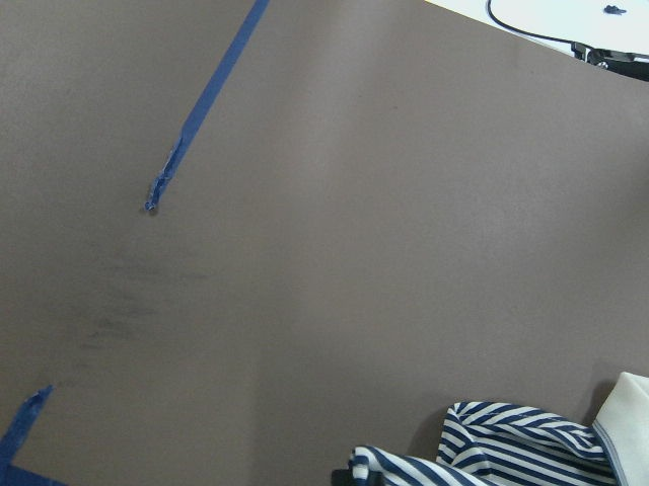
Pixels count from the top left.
Query: please estimate depth for pixel column 460, row 186
Result: Approximately 32.0 centimeters.
Query: Of the two, pixel column 523, row 446 and pixel column 617, row 69, which is closest to the camera?
Result: Pixel column 523, row 446.
Query: Let me know the depth of pixel column 434, row 238.
Result: Approximately 30.2 centimeters.
Query: Estimate the distance between the camera and pixel column 81, row 35.
Result: Approximately 32.0 centimeters.
